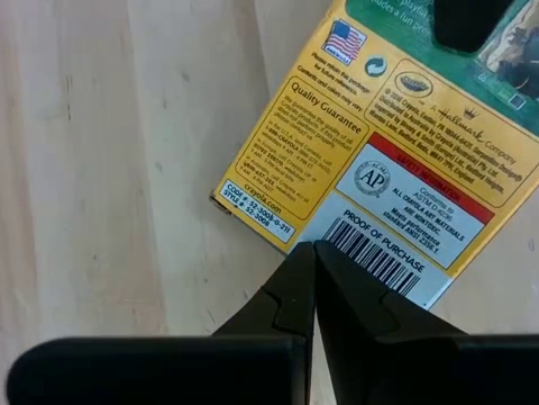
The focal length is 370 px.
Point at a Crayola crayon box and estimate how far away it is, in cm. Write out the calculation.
Position in the image: (412, 135)
Edges: (313, 36), (537, 183)
Span in the image = sqrt((537 - 313)^2 + (183 - 36)^2) = 268 px
Physical span ≈ 6.8 cm
Depth = focal length * physical span / span in the image = 370 * 6.8 / 268 = 9.4 cm
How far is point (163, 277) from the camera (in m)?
0.098
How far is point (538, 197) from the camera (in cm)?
9.8
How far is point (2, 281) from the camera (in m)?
0.107
